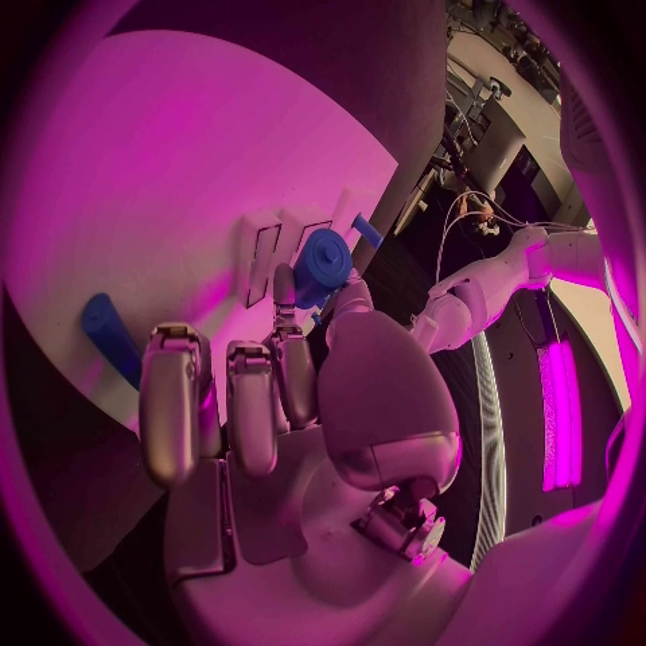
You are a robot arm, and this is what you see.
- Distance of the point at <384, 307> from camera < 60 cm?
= No
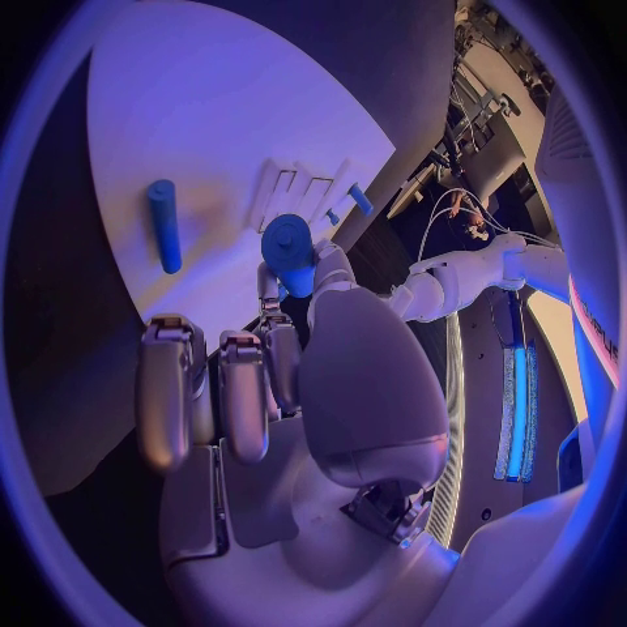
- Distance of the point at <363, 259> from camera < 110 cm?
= No
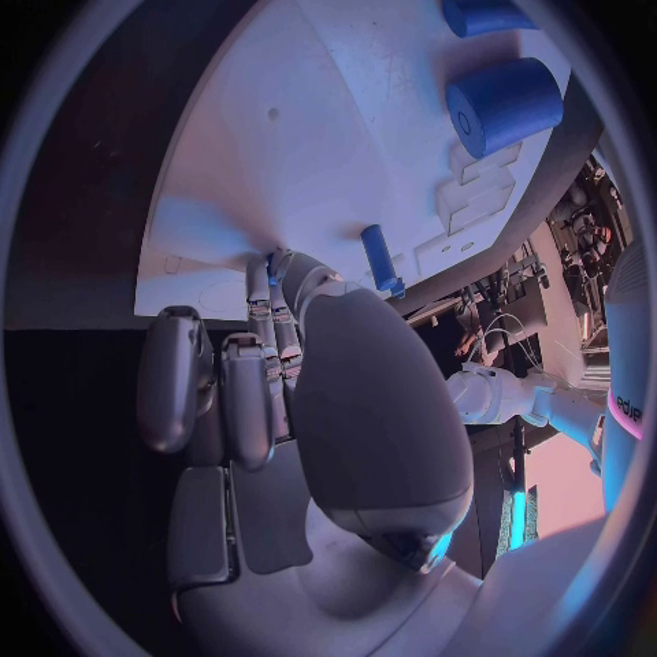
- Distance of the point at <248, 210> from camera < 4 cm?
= No
